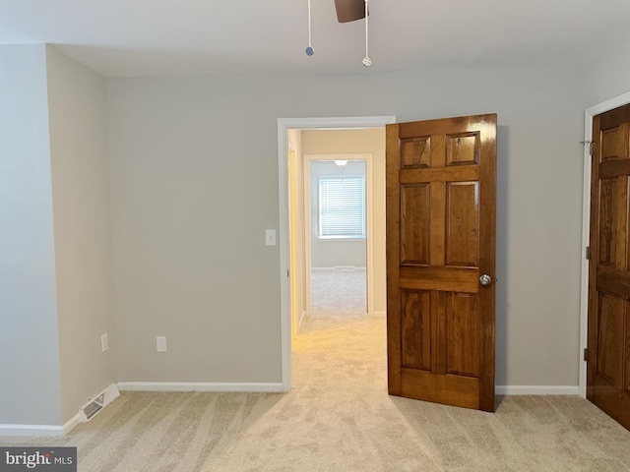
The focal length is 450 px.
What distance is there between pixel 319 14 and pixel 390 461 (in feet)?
7.96

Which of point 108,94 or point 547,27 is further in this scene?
point 108,94

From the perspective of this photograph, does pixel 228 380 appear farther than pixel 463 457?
Yes

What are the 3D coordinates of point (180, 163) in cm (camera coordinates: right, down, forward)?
(-103, -55, 340)

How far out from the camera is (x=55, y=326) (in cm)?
280

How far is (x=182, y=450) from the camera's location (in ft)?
8.52

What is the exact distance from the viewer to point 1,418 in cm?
286

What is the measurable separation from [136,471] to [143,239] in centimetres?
167

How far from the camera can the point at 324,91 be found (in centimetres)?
333

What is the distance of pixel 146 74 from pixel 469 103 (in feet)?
7.84

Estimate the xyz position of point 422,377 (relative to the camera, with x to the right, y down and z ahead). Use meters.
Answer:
(0.78, 1.02, 3.22)

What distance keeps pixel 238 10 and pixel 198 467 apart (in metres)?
2.42

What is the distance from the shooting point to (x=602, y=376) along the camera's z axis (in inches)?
119

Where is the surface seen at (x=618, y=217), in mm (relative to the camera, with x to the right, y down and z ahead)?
(1930, -116, 2832)

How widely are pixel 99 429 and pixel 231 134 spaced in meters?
2.22

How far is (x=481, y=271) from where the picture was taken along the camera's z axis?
3.01m

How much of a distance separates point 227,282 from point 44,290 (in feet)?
3.98

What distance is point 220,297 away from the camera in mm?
3461

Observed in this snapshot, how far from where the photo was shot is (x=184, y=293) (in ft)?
11.4

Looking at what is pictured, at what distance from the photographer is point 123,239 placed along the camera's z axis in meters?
3.46

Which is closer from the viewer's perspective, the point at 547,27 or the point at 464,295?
the point at 547,27
